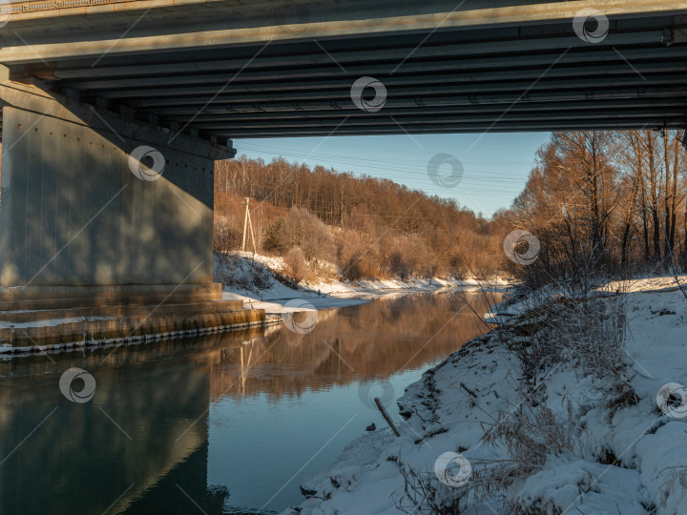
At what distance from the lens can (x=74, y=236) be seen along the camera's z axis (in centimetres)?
2118

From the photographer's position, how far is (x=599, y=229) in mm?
8560

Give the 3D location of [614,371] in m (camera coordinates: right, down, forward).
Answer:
(2.53, 1.06, 5.85)

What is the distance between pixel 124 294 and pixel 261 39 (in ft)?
38.2

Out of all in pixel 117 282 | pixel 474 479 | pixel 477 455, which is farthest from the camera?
pixel 117 282

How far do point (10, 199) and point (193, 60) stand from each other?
6945mm

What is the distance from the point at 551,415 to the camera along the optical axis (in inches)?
203

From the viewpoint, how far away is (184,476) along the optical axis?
28.9 feet

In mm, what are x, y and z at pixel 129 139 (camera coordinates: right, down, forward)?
(-7908, -4351, 23510)

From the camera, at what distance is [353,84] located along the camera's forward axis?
19.0 m

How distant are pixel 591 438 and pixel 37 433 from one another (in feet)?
30.8

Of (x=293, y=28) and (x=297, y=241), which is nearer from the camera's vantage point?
(x=293, y=28)

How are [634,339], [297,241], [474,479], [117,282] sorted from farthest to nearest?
[297,241]
[117,282]
[634,339]
[474,479]

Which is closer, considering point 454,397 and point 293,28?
point 454,397

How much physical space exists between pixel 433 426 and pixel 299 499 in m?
1.88

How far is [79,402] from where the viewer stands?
13179mm

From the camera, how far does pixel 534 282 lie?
9.82 m

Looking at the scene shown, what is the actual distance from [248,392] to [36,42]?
12236mm

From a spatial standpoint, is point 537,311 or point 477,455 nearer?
point 477,455

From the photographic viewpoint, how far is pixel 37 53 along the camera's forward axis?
60.0ft

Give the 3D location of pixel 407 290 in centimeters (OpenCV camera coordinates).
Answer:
(687, 351, 6733)

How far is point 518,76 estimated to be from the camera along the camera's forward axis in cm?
1734

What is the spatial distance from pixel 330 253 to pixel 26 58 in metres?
45.0
